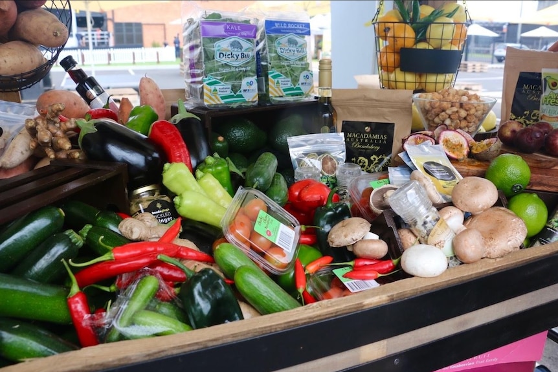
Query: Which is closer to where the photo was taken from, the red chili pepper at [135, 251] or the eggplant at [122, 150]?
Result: The red chili pepper is closest.
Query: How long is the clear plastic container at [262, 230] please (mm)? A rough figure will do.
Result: My estimate is 147 millimeters.
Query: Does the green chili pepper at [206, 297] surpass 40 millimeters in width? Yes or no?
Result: yes
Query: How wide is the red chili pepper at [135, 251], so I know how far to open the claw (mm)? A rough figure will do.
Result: 24 millimeters or so.
